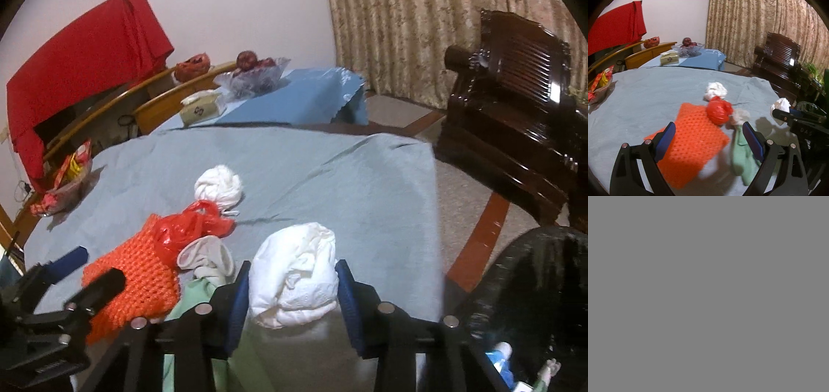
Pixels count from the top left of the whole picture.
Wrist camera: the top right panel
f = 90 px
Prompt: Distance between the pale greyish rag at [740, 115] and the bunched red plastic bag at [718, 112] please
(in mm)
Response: Close to 47 millimetres.

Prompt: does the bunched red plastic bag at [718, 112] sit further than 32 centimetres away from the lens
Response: No

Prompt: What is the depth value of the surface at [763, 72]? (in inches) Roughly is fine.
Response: It's about 42 inches away.

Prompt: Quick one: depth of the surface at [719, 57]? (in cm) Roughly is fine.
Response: I'd say 88 centimetres.

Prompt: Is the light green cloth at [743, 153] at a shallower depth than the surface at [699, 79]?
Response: Yes

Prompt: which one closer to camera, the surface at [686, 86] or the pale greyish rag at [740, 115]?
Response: The pale greyish rag at [740, 115], it seems.

